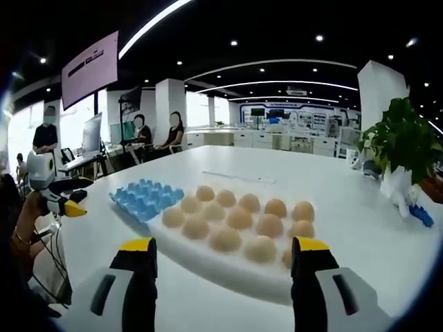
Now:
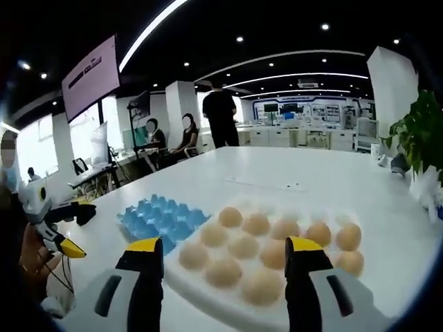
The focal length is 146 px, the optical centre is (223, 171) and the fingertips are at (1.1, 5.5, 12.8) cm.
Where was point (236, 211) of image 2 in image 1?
[211, 191]
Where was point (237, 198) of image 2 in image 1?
[214, 184]
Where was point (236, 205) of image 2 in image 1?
[212, 187]
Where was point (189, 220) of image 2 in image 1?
[172, 196]
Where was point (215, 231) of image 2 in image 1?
[193, 203]
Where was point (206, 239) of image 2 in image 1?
[185, 208]
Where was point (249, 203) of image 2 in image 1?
[224, 187]
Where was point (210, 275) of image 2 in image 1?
[187, 231]
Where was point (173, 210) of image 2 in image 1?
[159, 189]
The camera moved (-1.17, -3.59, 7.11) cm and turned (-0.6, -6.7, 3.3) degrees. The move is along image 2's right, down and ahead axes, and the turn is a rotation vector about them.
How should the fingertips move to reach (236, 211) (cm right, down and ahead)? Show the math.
Match in image 1: (211, 191)
Lens distortion: too large to triangulate
Estimated depth ≈ 25.7 cm
Right of the camera ≈ 2.3 cm
Down from the camera ≈ 7.2 cm
Offset = (right, down, depth) - fingertips = (2.3, 7.2, 25.7) - (1.1, 5.5, 12.8) = (1.2, 1.7, 12.9) cm
Between the fingers? no
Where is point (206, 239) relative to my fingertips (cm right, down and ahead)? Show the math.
Match in image 1: (185, 208)
Lens distortion: too large to triangulate
Estimated depth ≈ 21.3 cm
Right of the camera ≈ -2.7 cm
Down from the camera ≈ 10.8 cm
Offset = (right, down, depth) - fingertips = (-2.7, 10.8, 21.3) - (1.1, 5.5, 12.8) = (-3.8, 5.3, 8.5) cm
Between the fingers? no
